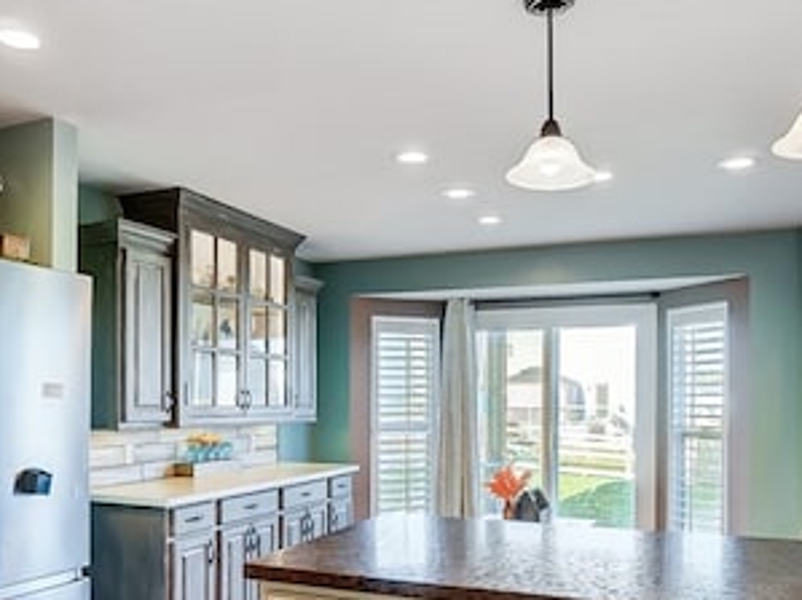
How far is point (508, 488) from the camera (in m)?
3.19
